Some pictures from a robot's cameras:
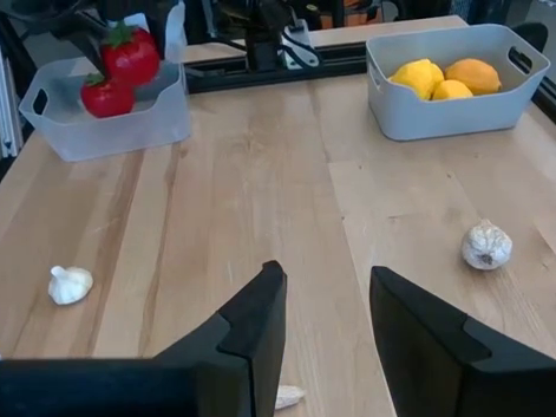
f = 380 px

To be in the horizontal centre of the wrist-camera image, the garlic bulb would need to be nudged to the left.
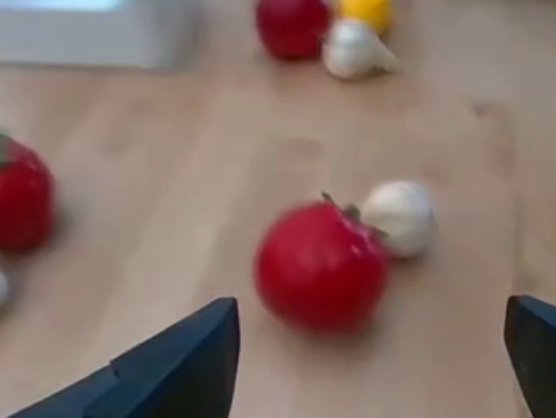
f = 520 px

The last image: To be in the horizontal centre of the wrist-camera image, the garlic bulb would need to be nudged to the left.
